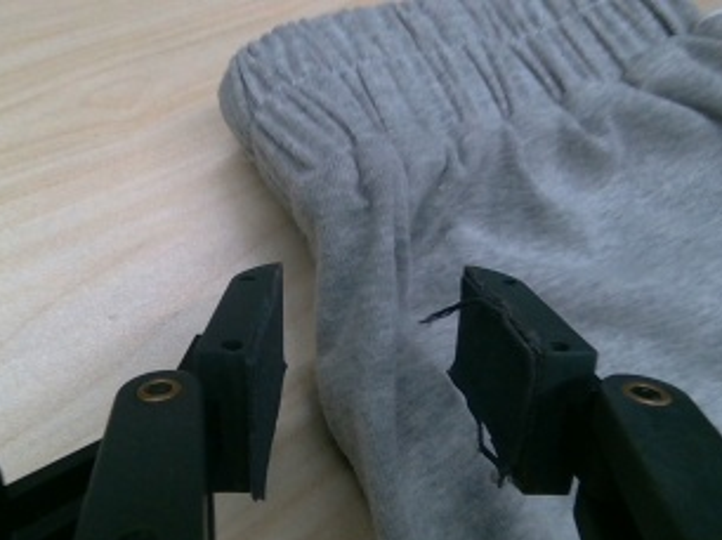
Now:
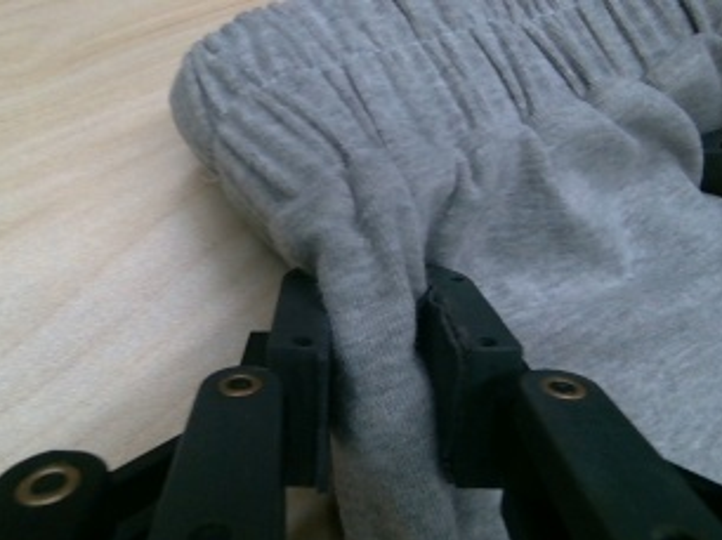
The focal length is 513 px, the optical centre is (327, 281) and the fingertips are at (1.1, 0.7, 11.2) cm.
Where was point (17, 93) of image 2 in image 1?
[126, 137]
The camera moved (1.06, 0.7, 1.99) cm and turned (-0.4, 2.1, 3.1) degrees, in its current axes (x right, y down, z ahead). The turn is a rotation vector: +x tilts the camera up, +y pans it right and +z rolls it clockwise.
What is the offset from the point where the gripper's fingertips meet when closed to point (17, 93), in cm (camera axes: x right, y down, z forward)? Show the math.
Match in image 1: (126, 137)
Lens distortion: small
Without the rotation = (126, 137) rotated by (0.4, -2.1, -3.1) degrees = (96, 143)
Shift in x = 96 - 17 = 79 px
Pixels from centre = 96 - 327 = -231 px
Depth = (focal length × move right - pixels from centre × move ahead) / shift = (513 × 1.06 - (-231) × 1.99) / 79 = (543.78 - (-459.69)) / 79 = 1003.47 / 79 = 12.7 cm
Right of the camera = (x - centre x) × depth / focal length = (17 - 327) × 12.7 / 513 = -7.7 cm
Down from the camera = (y - centre y) × depth / focal length = (93 - 281) × 12.7 / 513 = -4.7 cm
Offset = (right, down, depth) - fingertips = (-7.7, -4.7, 12.7) - (1.1, 0.7, 11.2) = (-8.8, -5.4, 1.5) cm
If I closed now, would that point be between the fingertips? no
